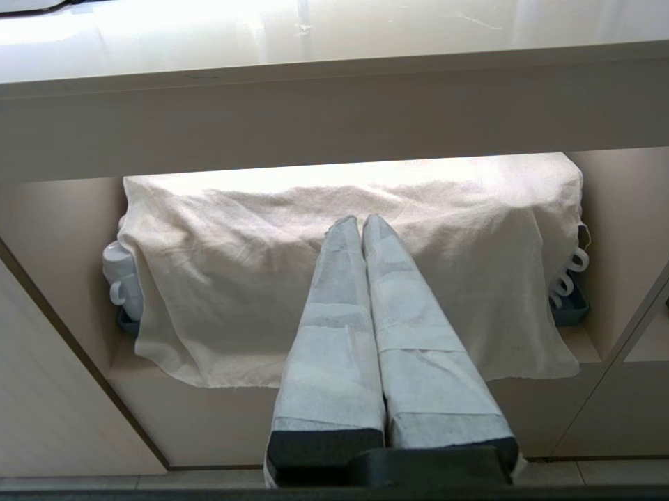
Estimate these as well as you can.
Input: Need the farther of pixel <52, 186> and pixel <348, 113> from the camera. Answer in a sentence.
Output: Seen from the camera, of pixel <52, 186> and pixel <348, 113> the further one is pixel <52, 186>.
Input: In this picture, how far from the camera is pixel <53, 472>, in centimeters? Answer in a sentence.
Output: The distance from the camera to pixel <53, 472> comes out to 97.9cm.
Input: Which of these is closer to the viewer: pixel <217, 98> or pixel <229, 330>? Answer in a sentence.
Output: Checking pixel <217, 98> against pixel <229, 330>, the one with less depth is pixel <217, 98>.
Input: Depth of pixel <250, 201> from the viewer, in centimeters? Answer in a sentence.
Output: Pixel <250, 201> has a depth from the camera of 73.5cm.
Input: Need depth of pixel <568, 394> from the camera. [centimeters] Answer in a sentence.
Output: The distance from the camera to pixel <568, 394> comes out to 79.4cm.
